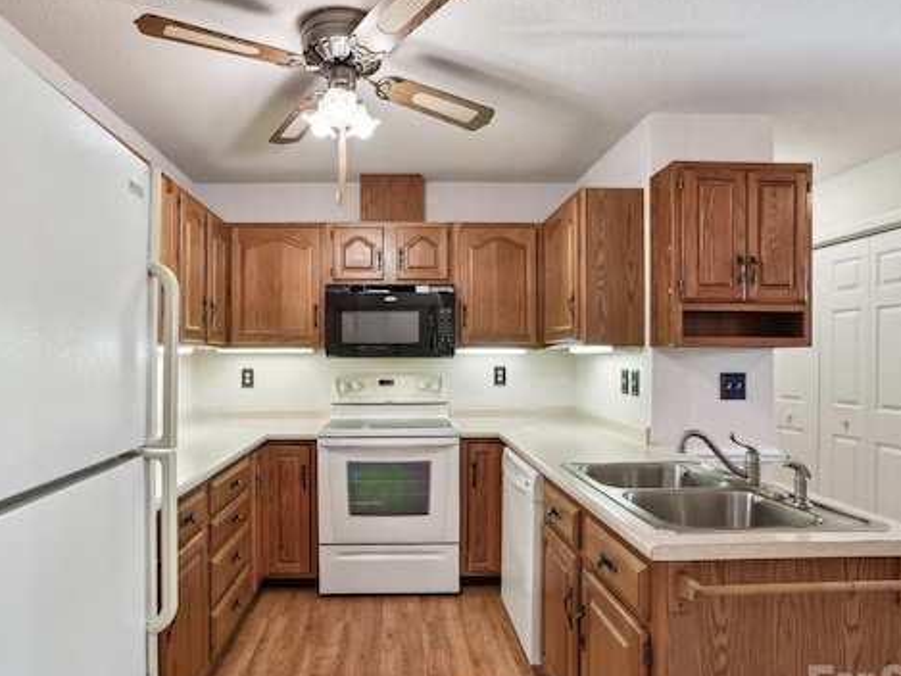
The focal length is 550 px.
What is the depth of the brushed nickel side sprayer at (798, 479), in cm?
148.0
